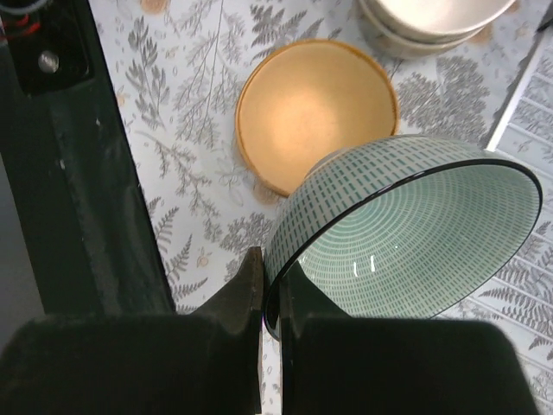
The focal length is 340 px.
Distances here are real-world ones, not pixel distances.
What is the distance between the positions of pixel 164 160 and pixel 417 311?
0.835ft

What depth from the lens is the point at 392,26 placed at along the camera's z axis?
24.7cm

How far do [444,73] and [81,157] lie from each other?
35.5 centimetres

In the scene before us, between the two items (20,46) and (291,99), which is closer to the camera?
(291,99)

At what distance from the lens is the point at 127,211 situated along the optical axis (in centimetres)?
32.1

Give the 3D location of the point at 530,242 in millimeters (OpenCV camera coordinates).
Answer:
(237, 29, 314)

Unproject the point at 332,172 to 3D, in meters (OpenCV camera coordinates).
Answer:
(0.018, -0.013, 0.110)

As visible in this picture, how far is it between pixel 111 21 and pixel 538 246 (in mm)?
459

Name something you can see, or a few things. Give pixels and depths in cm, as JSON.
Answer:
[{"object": "pale green bowl", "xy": [406, 234], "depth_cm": 17.0}, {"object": "tan bowl", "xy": [315, 112], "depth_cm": 28.8}]

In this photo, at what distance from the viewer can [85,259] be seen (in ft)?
1.053

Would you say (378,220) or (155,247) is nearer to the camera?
(378,220)

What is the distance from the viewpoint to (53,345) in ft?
0.105

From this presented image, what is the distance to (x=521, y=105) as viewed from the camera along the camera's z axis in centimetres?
31.6

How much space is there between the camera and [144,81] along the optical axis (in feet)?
1.060

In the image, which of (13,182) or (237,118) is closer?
(237,118)

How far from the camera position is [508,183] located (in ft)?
0.411

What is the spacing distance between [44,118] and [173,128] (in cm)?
12.6

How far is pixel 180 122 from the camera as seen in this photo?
322 millimetres
